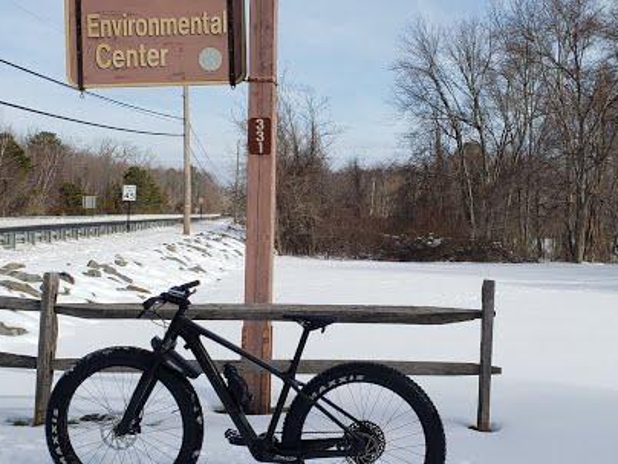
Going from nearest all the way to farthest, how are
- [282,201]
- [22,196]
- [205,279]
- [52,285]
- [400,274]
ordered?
[52,285] → [205,279] → [400,274] → [282,201] → [22,196]

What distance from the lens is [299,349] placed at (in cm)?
331

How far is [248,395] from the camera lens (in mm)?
3443

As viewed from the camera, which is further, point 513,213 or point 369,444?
point 513,213

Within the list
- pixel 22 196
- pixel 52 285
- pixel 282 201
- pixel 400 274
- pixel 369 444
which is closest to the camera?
pixel 369 444

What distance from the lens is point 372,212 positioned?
36.6 metres

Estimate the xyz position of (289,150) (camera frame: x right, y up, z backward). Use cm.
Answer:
(-103, 454, -3372)

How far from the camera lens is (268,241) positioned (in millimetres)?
5049

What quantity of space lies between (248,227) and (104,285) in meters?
8.67

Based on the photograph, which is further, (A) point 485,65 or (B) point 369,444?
(A) point 485,65

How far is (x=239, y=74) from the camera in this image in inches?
191

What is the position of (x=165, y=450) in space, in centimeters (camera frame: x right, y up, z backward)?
(-87, -134, -380)

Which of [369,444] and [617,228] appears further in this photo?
[617,228]

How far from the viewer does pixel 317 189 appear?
1290 inches

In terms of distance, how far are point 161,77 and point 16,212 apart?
61869mm

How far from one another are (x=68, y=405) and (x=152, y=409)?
1.49 feet

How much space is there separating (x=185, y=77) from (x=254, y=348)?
87.9 inches

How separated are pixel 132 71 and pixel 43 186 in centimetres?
7398

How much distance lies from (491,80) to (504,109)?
1941mm

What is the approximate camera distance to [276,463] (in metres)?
3.38

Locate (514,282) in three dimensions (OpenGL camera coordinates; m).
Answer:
(6.39, -1.57, -18.26)

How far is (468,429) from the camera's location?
15.6 ft

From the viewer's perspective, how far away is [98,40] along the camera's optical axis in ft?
16.1
